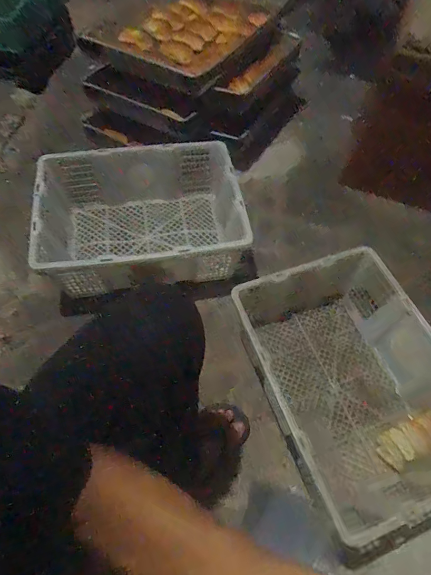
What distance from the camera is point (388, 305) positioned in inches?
32.90

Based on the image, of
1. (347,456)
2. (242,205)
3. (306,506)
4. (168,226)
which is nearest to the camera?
(306,506)

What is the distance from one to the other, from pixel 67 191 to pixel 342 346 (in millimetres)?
784

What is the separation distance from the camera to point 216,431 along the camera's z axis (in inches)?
27.96

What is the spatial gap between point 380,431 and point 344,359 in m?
0.16

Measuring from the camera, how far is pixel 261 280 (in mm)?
741

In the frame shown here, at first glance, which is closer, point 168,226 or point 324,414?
point 324,414

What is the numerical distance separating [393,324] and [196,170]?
61.8cm

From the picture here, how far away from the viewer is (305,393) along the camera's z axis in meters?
0.79

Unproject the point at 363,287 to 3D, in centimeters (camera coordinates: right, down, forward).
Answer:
(35.5, -0.1, 85.2)

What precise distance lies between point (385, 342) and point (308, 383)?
0.721 ft

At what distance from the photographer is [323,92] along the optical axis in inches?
28.61

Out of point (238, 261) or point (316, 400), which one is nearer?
point (316, 400)

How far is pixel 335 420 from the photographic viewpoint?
30.10 inches

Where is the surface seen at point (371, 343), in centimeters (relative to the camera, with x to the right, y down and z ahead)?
(38.0, 13.6, 86.5)

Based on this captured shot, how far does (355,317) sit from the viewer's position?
2.863ft

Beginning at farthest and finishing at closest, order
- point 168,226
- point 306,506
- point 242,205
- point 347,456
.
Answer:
point 168,226, point 242,205, point 347,456, point 306,506

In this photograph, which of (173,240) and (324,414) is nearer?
(324,414)

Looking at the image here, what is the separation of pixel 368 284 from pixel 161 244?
1.711 ft

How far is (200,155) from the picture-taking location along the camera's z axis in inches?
35.42

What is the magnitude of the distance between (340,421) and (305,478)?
0.15m

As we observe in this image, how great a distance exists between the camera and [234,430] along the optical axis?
711 mm

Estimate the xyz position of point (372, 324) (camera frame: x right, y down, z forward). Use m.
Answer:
(0.379, 0.088, 0.857)
